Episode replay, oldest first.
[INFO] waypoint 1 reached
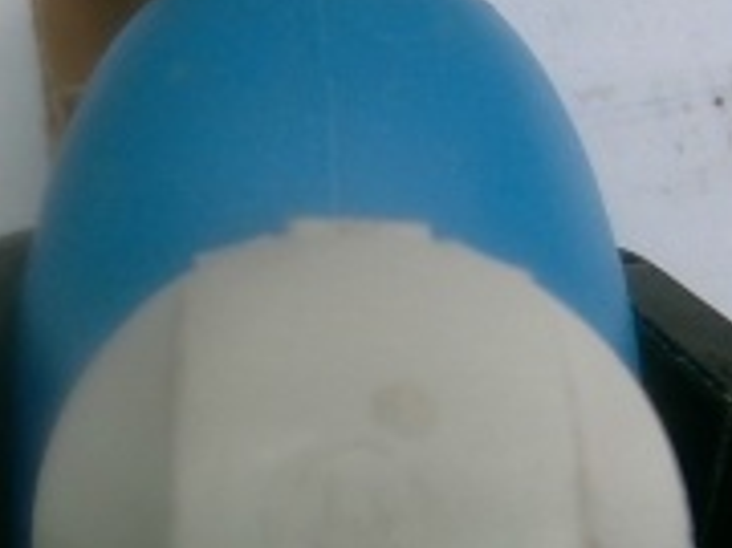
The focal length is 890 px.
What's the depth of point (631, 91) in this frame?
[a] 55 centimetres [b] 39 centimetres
[b]
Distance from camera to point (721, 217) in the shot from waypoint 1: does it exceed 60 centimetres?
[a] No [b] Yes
[a]
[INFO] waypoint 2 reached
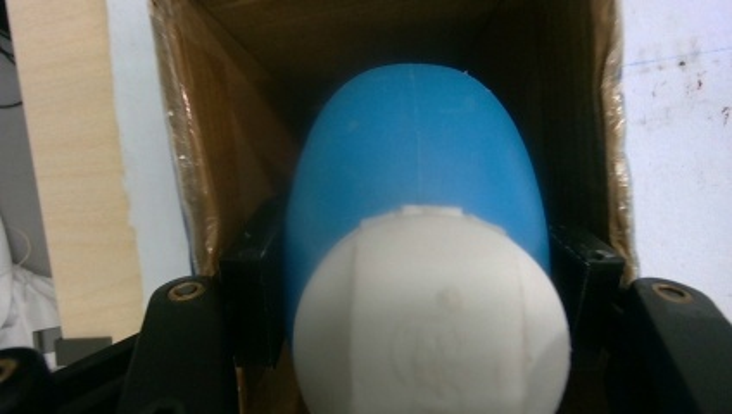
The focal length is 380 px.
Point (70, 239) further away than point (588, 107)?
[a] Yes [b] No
[a]
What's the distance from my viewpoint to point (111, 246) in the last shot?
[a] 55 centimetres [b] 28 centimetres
[b]
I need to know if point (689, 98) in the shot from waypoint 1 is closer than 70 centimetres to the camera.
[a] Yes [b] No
[a]
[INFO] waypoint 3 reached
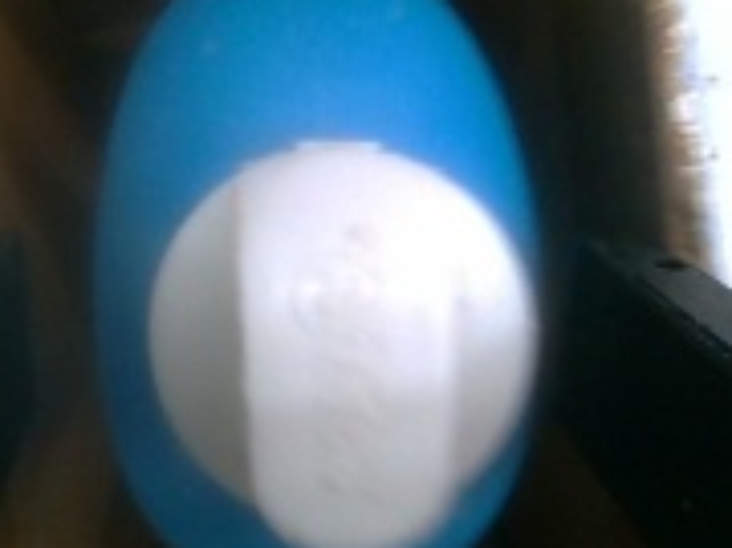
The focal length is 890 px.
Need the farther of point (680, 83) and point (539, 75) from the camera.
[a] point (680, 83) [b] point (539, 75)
[b]
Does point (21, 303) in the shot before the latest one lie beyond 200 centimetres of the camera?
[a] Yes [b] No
[b]
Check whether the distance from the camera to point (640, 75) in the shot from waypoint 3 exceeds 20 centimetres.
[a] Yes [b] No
[b]
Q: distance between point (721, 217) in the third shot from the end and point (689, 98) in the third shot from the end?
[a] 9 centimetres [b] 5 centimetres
[b]
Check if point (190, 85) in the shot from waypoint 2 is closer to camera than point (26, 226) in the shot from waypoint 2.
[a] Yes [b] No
[a]
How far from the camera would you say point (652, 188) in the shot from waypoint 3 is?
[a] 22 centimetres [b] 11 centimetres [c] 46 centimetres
[b]
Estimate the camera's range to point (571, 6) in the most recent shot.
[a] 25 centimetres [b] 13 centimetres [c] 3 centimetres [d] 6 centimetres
[b]
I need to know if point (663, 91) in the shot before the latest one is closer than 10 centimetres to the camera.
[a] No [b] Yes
[a]
